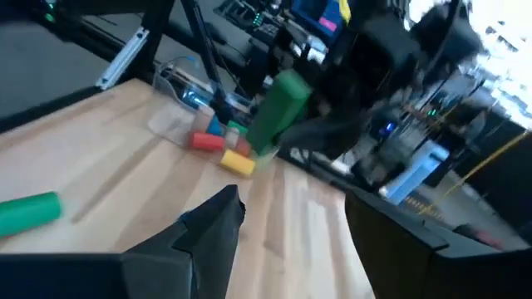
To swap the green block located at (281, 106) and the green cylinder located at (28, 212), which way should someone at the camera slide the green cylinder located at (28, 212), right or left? Right
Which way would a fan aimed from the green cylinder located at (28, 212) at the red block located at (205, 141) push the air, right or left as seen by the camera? Right
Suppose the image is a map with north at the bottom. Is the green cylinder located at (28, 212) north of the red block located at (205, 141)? Yes
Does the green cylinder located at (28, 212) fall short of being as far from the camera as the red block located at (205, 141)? Yes
